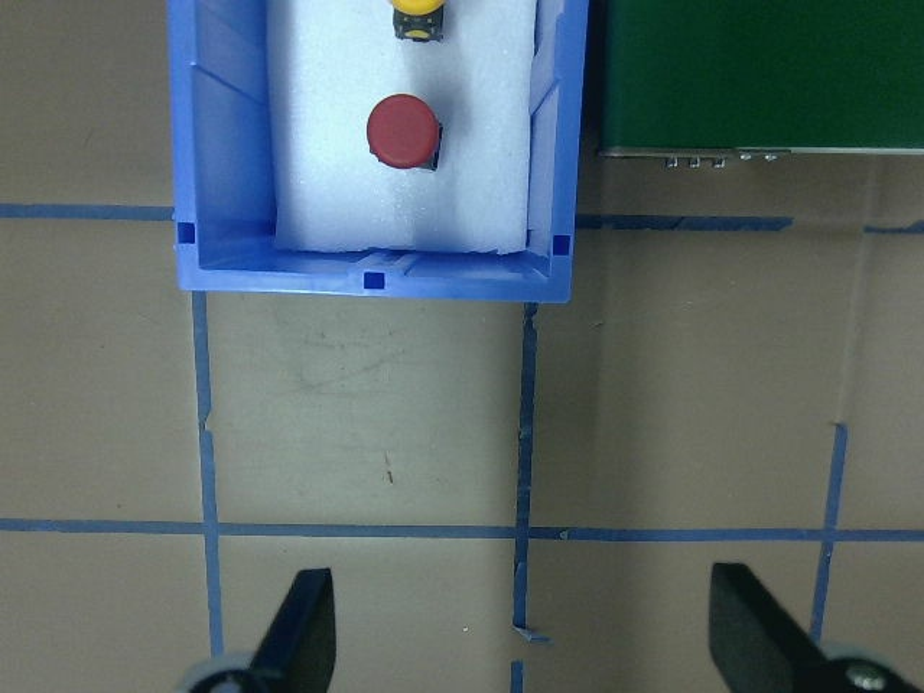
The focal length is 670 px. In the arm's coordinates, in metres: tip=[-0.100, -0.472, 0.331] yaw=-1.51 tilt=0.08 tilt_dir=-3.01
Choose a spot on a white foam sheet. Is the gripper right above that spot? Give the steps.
White foam sheet: pixel (338, 58)
Spot straight below the gripper: (480, 344)
Offset right in the image ≈ -0.089 m
Offset up in the image ≈ 0.189 m
Image right, in the arm's axes = (cos(yaw), sin(yaw)) = (cos(-1.51), sin(-1.51)) = (0.061, -0.998)
Image up, in the arm's axes = (-sin(yaw), cos(yaw)) = (0.998, 0.061)
Move = offset right × image right + offset up × image up = -0.089 × (0.061, -0.998) + 0.189 × (0.998, 0.061) = (0.183, 0.100) m
New position = tip + move = (-0.100, -0.472) + (0.183, 0.100) = (0.083, -0.372) m
Length of the move = √(0.183² + 0.100²) = 0.209 m
Lined up (within 0.02 m)? 0.209 ≥ 0.02, so no
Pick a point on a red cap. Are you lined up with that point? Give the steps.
Red cap: pixel (402, 129)
Spot straight below the gripper: (480, 344)
Offset right in the image ≈ -0.044 m
Offset up in the image ≈ 0.136 m
Image right, in the arm's axes = (cos(yaw), sin(yaw)) = (cos(-1.51), sin(-1.51)) = (0.061, -0.998)
Image up, in the arm's axes = (-sin(yaw), cos(yaw)) = (0.998, 0.061)
Move = offset right × image right + offset up × image up = -0.044 × (0.061, -0.998) + 0.136 × (0.998, 0.061) = (0.133, 0.052) m
New position = tip + move = (-0.100, -0.472) + (0.133, 0.052) = (0.033, -0.420) m
Length of the move = √(0.133² + 0.052²) = 0.143 m
Lined up (within 0.02 m)? 0.143 ≥ 0.02, so no
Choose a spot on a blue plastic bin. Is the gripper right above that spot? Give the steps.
Blue plastic bin: pixel (223, 155)
Spot straight below the gripper: (480, 344)
Offset right in the image ≈ -0.141 m
Offset up in the image ≈ 0.124 m
Image right, in the arm's axes = (cos(yaw), sin(yaw)) = (cos(-1.51), sin(-1.51)) = (0.061, -0.998)
Image up, in the arm's axes = (-sin(yaw), cos(yaw)) = (0.998, 0.061)
Move = offset right × image right + offset up × image up = -0.141 × (0.061, -0.998) + 0.124 × (0.998, 0.061) = (0.115, 0.148) m
New position = tip + move = (-0.100, -0.472) + (0.115, 0.148) = (0.015, -0.324) m
Length of the move = √(0.115² + 0.148²) = 0.187 m
Lined up (within 0.02 m)? 0.187 ≥ 0.02, so no
